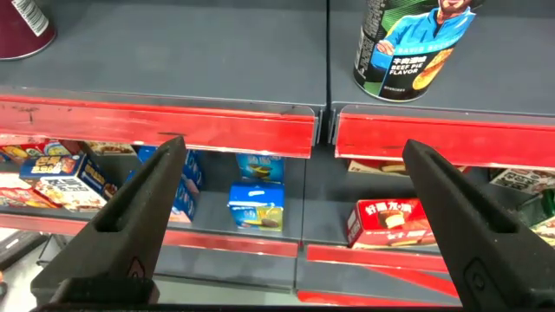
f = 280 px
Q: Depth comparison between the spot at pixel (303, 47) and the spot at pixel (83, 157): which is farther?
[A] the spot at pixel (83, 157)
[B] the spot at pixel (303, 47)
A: [A] the spot at pixel (83, 157)
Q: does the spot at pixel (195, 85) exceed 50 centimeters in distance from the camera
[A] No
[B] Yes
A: [A] No
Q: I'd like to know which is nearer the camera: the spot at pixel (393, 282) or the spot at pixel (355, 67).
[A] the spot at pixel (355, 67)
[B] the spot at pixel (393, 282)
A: [A] the spot at pixel (355, 67)
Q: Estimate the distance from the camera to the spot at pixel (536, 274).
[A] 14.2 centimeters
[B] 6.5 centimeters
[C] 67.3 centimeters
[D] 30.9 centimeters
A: [B] 6.5 centimeters
